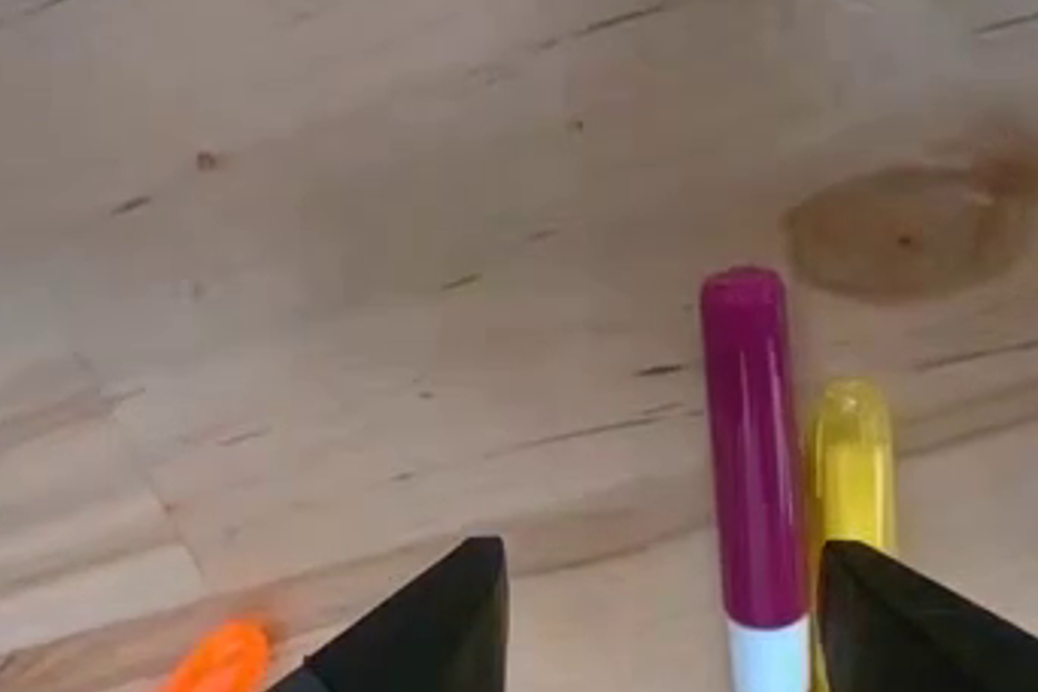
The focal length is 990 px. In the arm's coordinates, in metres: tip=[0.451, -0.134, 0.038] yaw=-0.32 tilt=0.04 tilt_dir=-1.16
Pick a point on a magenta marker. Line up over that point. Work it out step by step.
Magenta marker: at (748, 362)
Where the gripper would land: (660, 493)
Gap right in the picture ~ 0.010 m
Gap up in the picture ~ 0.021 m
Picture right, in the arm's axes = (cos(yaw), sin(yaw)) = (cos(-0.32), sin(-0.32)) = (0.949, -0.315)
Picture up, in the arm's axes = (-sin(yaw), cos(yaw)) = (0.315, 0.949)
Move = gap right * picture right + gap up * picture up = 0.010 * (0.949, -0.315) + 0.021 * (0.315, 0.949) = (0.016, 0.017) m
New position = tip + move = (0.451, -0.134) + (0.016, 0.017) = (0.467, -0.117) m
Length of the move = sqrt(0.016**2 + 0.017**2) = 0.023 m
Lined up already (within 0.02 m)? 0.023 >= 0.02, so no
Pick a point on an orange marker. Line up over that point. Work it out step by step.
Orange marker: at (213, 681)
Where the gripper would land: (660, 493)
Gap right in the picture ~ -0.066 m
Gap up in the picture ~ -0.031 m
Picture right, in the arm's axes = (cos(yaw), sin(yaw)) = (cos(-0.32), sin(-0.32)) = (0.949, -0.315)
Picture up, in the arm's axes = (-sin(yaw), cos(yaw)) = (0.315, 0.949)
Move = gap right * picture right + gap up * picture up = -0.066 * (0.949, -0.315) + (-0.031) * (0.315, 0.949) = (-0.072, -0.009) m
New position = tip + move = (0.451, -0.134) + (-0.072, -0.009) = (0.379, -0.143) m
Length of the move = sqrt((-0.072)**2 + (-0.009)**2) = 0.073 m
Lined up already (within 0.02 m)? 0.073 >= 0.02, so no
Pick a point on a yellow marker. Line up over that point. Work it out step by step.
Yellow marker: at (848, 447)
Where the gripper would land: (660, 493)
Gap right in the picture ~ 0.023 m
Gap up in the picture ~ 0.009 m
Picture right, in the arm's axes = (cos(yaw), sin(yaw)) = (cos(-0.32), sin(-0.32)) = (0.949, -0.315)
Picture up, in the arm's axes = (-sin(yaw), cos(yaw)) = (0.315, 0.949)
Move = gap right * picture right + gap up * picture up = 0.023 * (0.949, -0.315) + 0.009 * (0.315, 0.949) = (0.025, 0.001) m
New position = tip + move = (0.451, -0.134) + (0.025, 0.001) = (0.476, -0.133) m
Length of the move = sqrt(0.025**2 + 0.001**2) = 0.025 m
Lined up already (within 0.02 m)? 0.025 >= 0.02, so no
